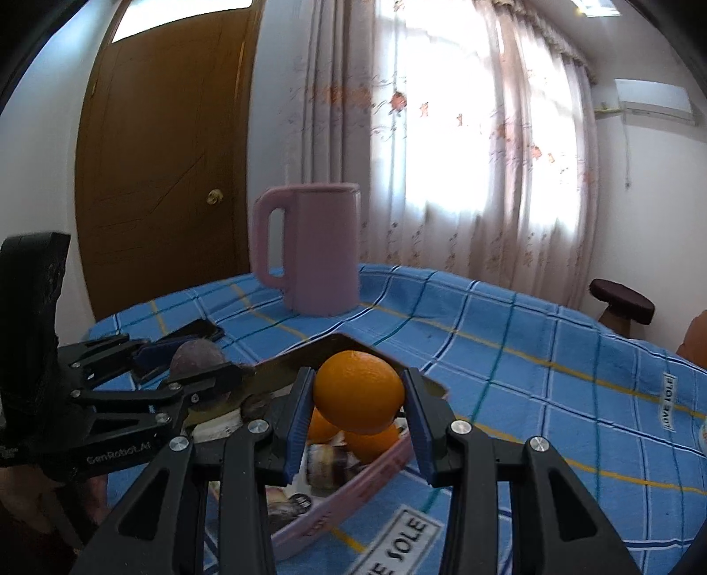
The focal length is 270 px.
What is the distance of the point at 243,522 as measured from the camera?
3.9 centimetres

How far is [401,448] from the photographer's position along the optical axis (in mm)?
169

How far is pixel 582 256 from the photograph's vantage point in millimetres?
1640

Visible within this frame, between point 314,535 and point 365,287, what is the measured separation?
1.455 feet

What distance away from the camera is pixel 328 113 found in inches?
32.17

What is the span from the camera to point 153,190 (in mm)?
741

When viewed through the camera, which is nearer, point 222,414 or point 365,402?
point 365,402

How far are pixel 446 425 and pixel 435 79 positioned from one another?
1378 millimetres

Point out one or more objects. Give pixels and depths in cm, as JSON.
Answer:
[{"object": "orange", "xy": [359, 389], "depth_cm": 10.1}]

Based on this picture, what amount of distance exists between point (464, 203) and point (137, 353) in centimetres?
135.6

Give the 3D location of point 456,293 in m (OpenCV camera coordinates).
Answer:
(0.164, -0.018, 0.425)

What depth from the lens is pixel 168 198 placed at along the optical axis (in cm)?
79.1

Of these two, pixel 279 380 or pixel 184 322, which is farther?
pixel 184 322

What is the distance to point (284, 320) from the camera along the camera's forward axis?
42.6 cm

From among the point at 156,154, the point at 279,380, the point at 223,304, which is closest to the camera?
the point at 279,380

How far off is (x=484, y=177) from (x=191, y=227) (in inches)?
54.02

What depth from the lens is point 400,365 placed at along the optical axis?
25.1cm

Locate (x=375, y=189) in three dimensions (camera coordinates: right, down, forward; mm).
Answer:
(76, -457, 1014)
